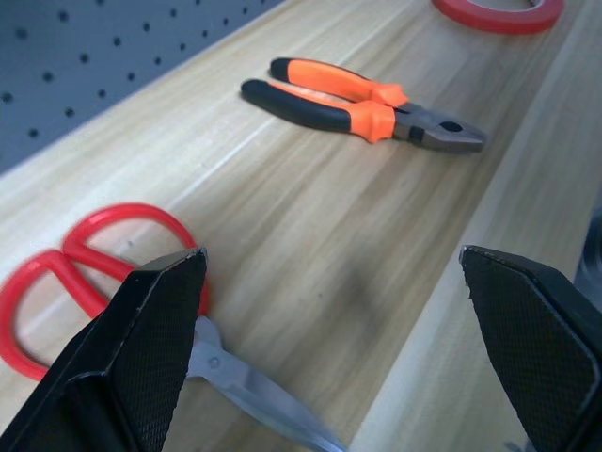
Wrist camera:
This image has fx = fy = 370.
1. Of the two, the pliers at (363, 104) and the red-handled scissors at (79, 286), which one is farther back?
The pliers
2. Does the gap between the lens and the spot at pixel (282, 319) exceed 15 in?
No
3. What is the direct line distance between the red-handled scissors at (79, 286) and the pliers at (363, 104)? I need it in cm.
18.4 cm
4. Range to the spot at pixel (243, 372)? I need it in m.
0.149 m
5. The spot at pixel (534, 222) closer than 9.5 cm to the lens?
No
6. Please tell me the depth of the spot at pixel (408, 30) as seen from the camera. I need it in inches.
13.0 in
